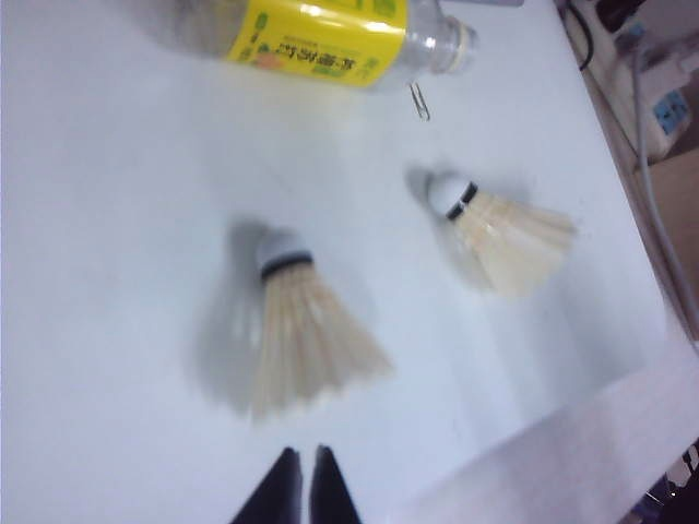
Quick one: is the shuttlecock near (520, 242) leftward of the tool tip?

no

how far till the fingertips are even with the shuttlecock near (520, 242)
(in meters) No need to be exact.

~0.20m

